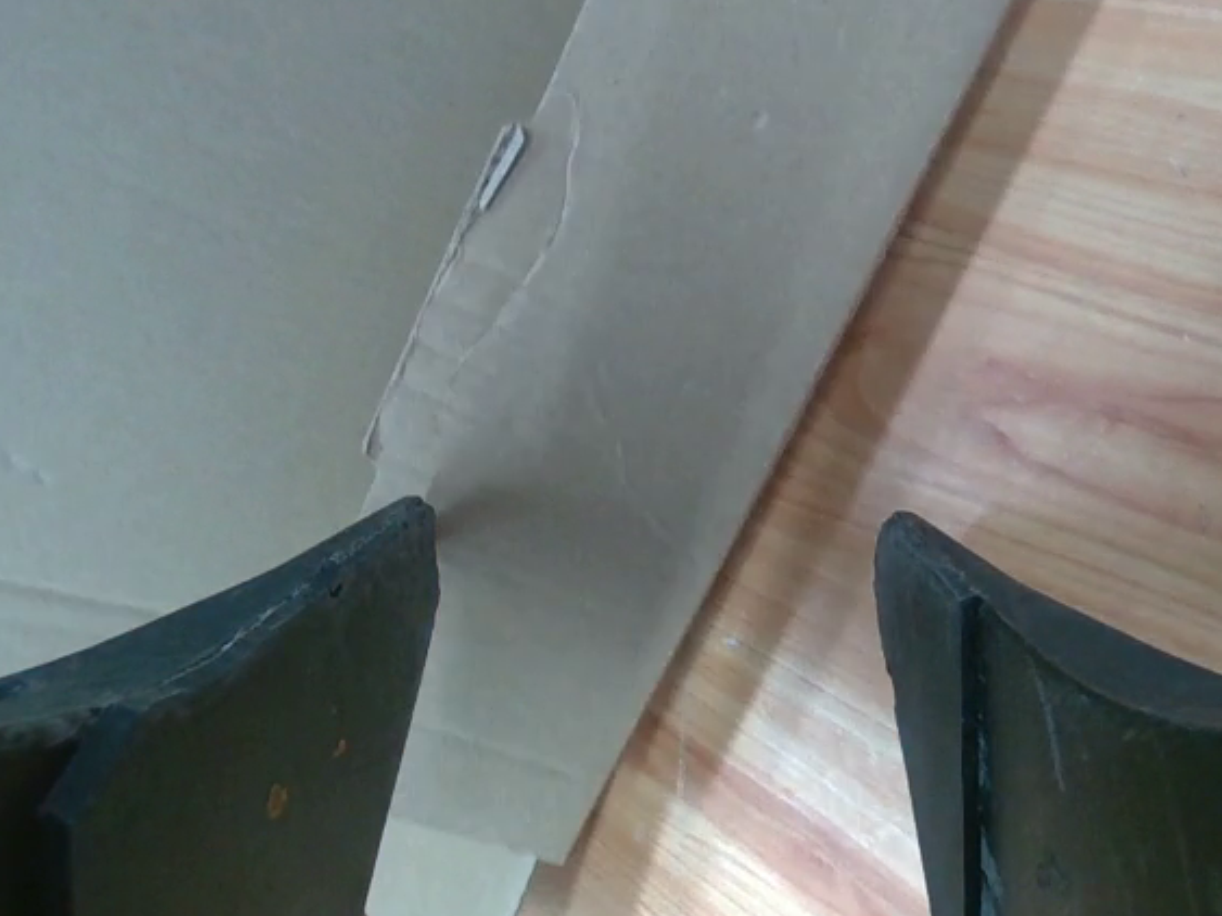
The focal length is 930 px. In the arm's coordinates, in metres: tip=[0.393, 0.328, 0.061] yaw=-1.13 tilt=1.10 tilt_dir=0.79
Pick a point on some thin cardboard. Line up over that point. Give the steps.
Thin cardboard: pixel (691, 196)
Where the gripper would land: (786, 521)
Offset right in the image ≈ 0.005 m (as if seen from straight overhead; perspective puts the point's pixel left of the landing spot)
Offset up in the image ≈ 0.054 m
Image right, in the arm's axes = (cos(yaw), sin(yaw)) = (cos(-1.13), sin(-1.13)) = (0.427, -0.904)
Image up, in the arm's axes = (-sin(yaw), cos(yaw)) = (0.904, 0.427)
Move = offset right × image right + offset up × image up = 0.005 × (0.427, -0.904) + 0.054 × (0.904, 0.427) = (0.051, 0.019) m
Target = tip + move = (0.393, 0.328) + (0.051, 0.019) = (0.444, 0.347) m
Length of the move = √(0.051² + 0.019²) = 0.054 m
Lined up before moving (within 0.02 m)? 0.054 ≥ 0.02, so no
